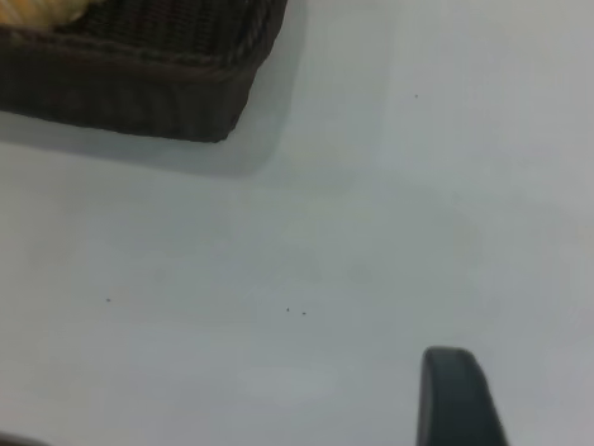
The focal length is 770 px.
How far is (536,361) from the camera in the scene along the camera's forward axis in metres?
0.456

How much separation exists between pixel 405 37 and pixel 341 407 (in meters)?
0.288

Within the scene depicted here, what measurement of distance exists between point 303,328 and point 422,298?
2.99 inches

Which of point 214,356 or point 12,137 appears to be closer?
point 214,356

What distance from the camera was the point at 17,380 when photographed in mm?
437

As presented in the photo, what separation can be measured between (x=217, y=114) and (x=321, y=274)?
11.9 cm

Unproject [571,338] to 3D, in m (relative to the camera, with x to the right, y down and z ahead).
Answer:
(0.163, 0.069, 0.465)

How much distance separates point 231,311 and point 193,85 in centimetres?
13.6

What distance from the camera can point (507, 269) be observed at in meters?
0.486

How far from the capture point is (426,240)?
0.494 m

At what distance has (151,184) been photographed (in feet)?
1.659

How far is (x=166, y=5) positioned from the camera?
58.0 cm

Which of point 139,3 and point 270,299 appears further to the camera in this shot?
point 139,3

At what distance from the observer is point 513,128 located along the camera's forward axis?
0.541m

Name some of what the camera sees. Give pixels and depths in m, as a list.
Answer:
- basket (139, 91): 0.458 m

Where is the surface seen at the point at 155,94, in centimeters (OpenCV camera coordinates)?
(-8.5, -7.7, 45.9)

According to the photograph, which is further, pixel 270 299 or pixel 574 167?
pixel 574 167

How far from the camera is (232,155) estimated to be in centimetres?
52.1
